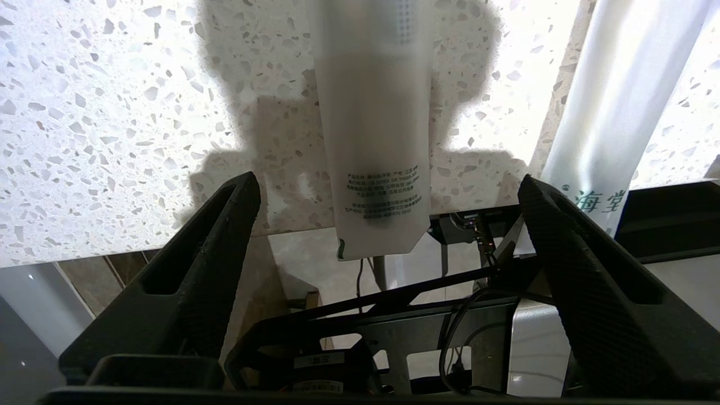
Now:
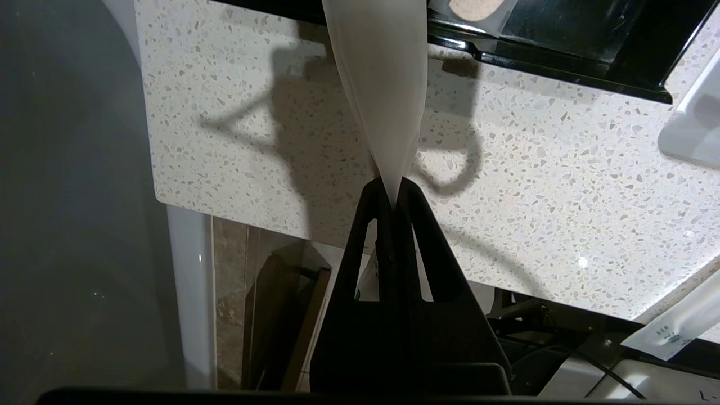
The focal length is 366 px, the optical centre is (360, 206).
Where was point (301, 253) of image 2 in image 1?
[280, 287]
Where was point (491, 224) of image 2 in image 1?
[129, 117]
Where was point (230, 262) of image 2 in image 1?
hidden
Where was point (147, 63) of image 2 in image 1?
out of view
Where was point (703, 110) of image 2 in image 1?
out of view
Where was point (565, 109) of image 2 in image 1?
out of view
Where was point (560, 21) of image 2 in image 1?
out of view
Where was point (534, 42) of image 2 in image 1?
out of view
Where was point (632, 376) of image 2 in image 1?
hidden
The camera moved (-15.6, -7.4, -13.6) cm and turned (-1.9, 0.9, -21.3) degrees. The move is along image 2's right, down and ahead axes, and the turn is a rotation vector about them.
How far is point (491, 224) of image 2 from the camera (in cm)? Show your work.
In image 1: (129, 117)
Lens distortion: small
With the camera's turn undone = (129, 117) rotated by (1.9, -0.9, 21.3) degrees = (170, 22)
Shift in x = 170 - 491 = -321 px
Pixels from centre = 170 - 360 = -190 px
Depth = (focal length × move right - pixels from centre × move ahead) / shift = (366 × (-15.6) - (-190) × (-13.6)) / (-321) = (-5709.6 - 2584) / (-321) = -8293.6 / (-321) = 25.8 cm
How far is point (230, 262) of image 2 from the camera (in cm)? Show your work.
In image 1: hidden, so can't triangulate
Estimated depth ≈ 67.7 cm
